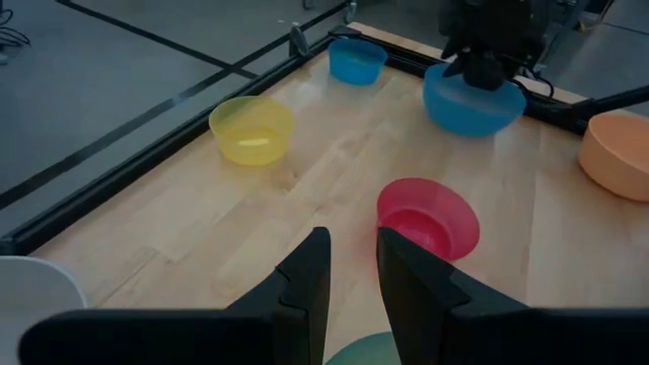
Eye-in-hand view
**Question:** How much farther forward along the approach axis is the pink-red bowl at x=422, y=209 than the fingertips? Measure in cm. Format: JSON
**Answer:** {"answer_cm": 30.2}

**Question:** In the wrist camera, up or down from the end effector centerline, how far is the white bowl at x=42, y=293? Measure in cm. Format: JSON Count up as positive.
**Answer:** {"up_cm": -12.5}

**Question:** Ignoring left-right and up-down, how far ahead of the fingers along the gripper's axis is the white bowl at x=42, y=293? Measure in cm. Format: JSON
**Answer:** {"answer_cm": 13.1}

